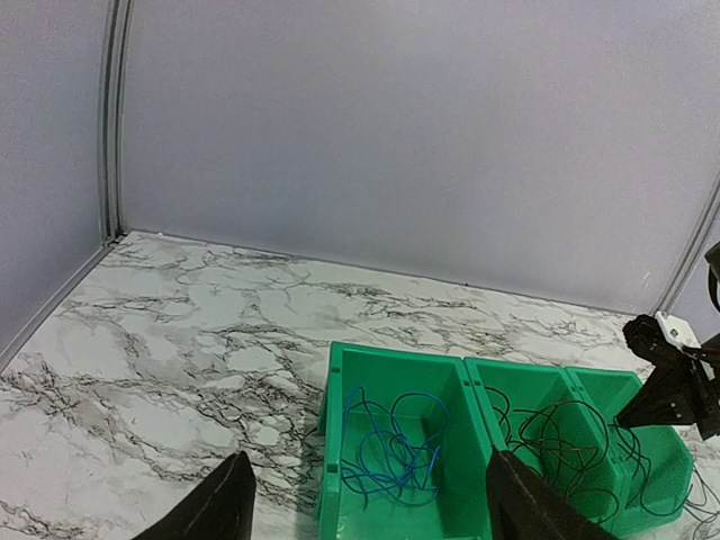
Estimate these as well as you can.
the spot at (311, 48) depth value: 18.5 inches
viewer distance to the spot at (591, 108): 20.5 inches
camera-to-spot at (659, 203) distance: 24.1 inches
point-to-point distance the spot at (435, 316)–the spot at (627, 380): 11.0 inches
